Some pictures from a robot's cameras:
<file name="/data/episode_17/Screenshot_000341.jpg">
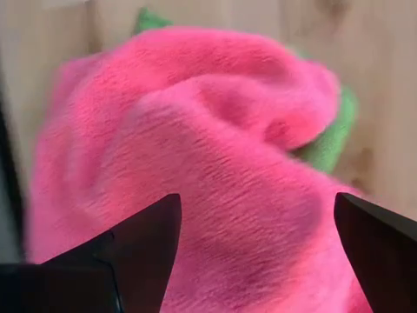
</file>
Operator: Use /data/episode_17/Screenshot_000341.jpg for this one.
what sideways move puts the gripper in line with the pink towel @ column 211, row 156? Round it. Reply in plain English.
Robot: About 2 centimetres to the left, I think.
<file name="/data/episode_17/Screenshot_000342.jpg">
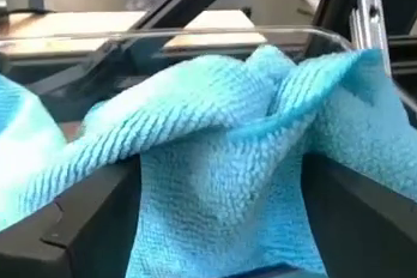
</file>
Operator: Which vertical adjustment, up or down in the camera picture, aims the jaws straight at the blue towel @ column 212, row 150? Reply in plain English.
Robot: Nudge it up.
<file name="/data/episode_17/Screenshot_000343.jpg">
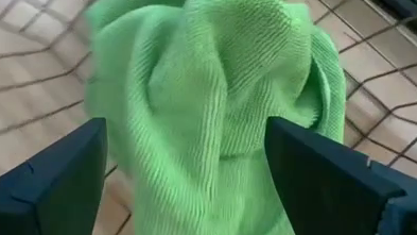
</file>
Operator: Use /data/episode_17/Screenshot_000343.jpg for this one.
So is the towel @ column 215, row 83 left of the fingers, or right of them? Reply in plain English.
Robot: Right, I think.
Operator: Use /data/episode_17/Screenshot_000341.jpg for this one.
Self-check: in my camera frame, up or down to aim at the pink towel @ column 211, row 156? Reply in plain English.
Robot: Shift up, then it points at the pink towel @ column 211, row 156.
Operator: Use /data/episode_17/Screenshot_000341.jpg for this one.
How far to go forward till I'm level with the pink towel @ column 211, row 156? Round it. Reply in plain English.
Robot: The pink towel @ column 211, row 156: 2 centimetres.
